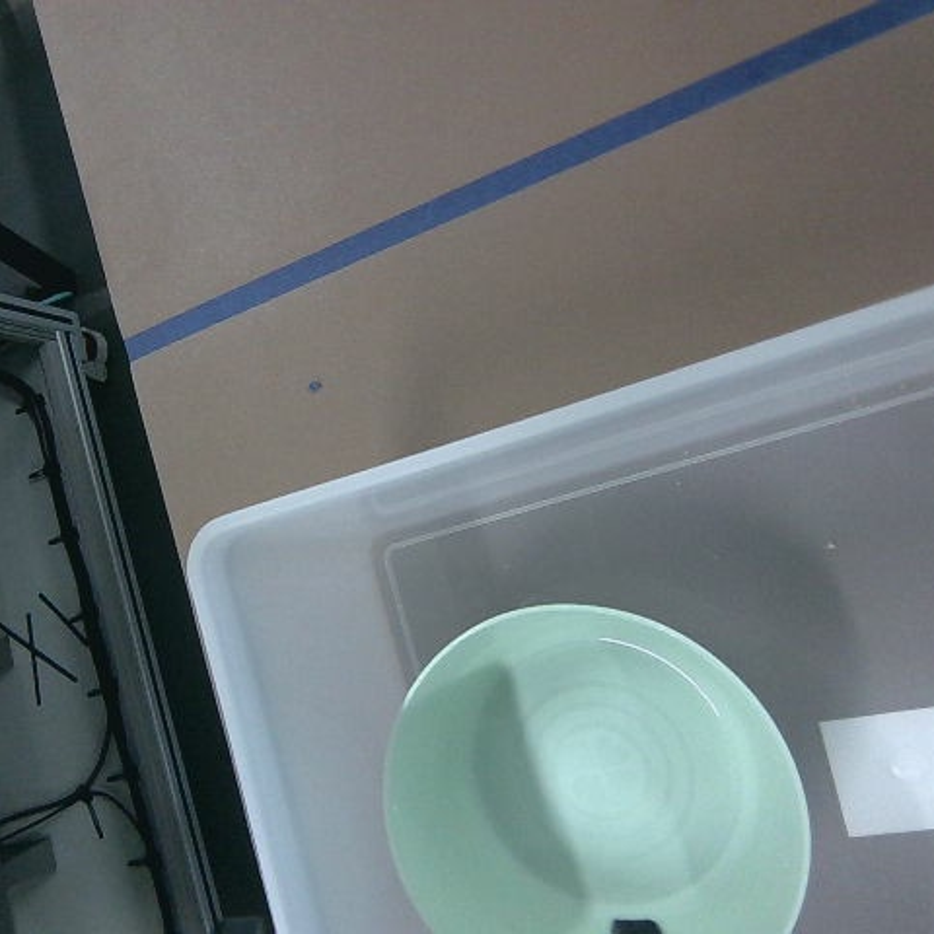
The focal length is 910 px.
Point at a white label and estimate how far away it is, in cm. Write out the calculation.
Pixel: (907, 765)
Opposite edges: (905, 710), (921, 830)
Span in pixels = sqrt((921 - 905)**2 + (830 - 710)**2) = 121 px
Physical span ~ 3.5 cm
Depth = focal length * physical span / span in pixels = 910 * 3.5 / 121 = 26.3 cm
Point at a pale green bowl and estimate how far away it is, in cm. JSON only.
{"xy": [596, 781], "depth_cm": 30.1}
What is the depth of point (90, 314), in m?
1.416
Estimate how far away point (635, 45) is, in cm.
30.1
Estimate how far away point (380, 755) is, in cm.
32.8
